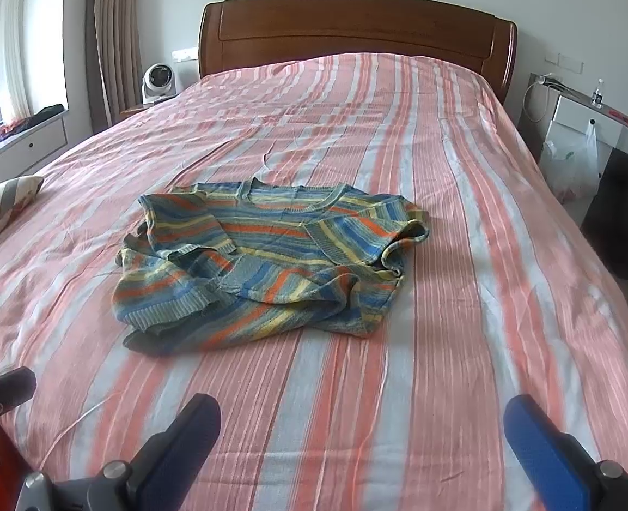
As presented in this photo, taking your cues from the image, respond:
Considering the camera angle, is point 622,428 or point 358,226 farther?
point 358,226

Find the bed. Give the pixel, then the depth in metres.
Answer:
(410, 415), 0.243 metres

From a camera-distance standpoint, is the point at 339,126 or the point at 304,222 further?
the point at 339,126

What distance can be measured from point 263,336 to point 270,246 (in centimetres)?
15.6

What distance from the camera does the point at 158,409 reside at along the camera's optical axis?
0.25 m

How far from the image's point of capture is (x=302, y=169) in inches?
25.40

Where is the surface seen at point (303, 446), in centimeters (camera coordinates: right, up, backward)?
(-1.2, -14.3, -22.5)

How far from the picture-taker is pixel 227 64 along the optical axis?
179.6 cm

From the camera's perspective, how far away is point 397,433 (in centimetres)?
23.0

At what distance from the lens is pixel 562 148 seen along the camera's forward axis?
1.25 m

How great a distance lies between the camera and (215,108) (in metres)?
1.16

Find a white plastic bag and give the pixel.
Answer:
[573,165]

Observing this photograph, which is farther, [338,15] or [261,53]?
[261,53]

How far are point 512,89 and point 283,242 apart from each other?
1.91m

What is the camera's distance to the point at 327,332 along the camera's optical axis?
310 millimetres

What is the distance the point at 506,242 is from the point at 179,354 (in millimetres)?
453

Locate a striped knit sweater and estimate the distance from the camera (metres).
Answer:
(268, 266), 0.349 metres

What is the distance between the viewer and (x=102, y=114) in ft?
6.44

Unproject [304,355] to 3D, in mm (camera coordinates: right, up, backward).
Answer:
(-10, -88, -290)

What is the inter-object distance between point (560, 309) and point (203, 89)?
5.811 ft

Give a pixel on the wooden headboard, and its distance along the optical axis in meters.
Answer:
(355, 28), 1.536 meters

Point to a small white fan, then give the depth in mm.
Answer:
[158, 81], 1919 mm
